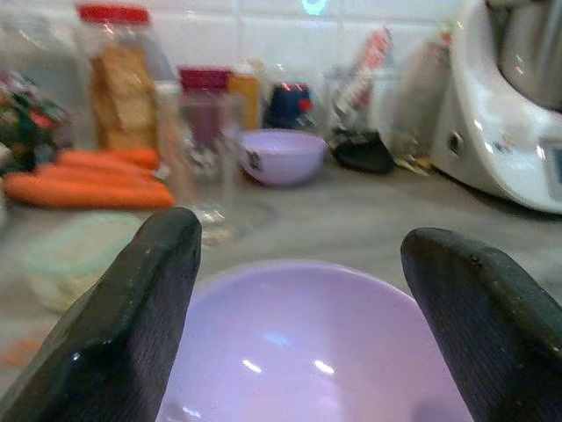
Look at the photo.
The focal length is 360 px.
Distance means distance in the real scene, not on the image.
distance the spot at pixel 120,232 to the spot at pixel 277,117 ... 394 mm
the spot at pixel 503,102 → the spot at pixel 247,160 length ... 362 mm
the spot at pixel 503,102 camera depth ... 485 mm
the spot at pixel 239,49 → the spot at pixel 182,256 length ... 652 mm
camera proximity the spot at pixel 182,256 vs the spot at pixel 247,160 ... the spot at pixel 182,256
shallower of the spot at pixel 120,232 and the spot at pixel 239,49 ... the spot at pixel 120,232
